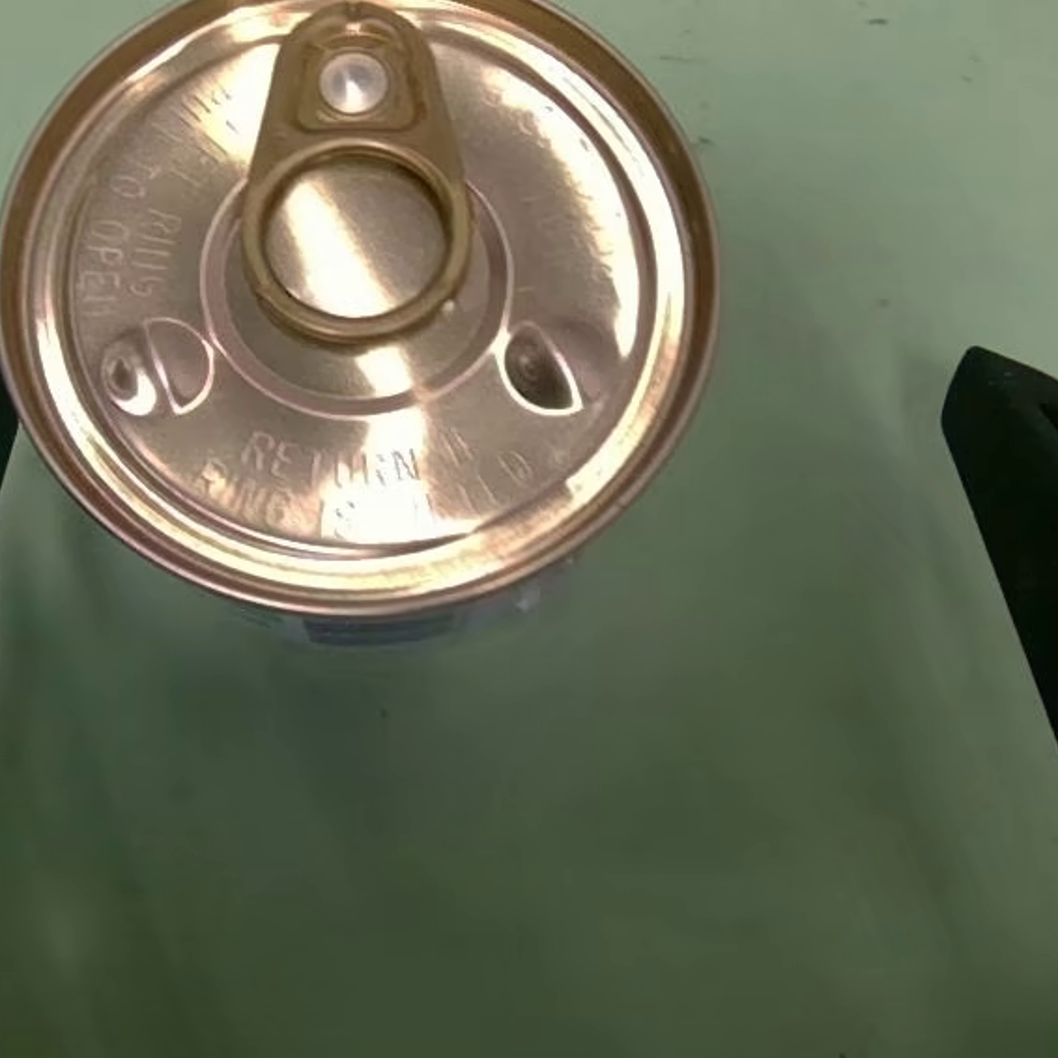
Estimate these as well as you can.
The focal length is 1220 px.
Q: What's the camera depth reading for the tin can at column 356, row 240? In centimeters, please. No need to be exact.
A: Roughly 11 cm.
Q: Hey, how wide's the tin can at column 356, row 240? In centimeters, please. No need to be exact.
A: Roughly 6 cm.
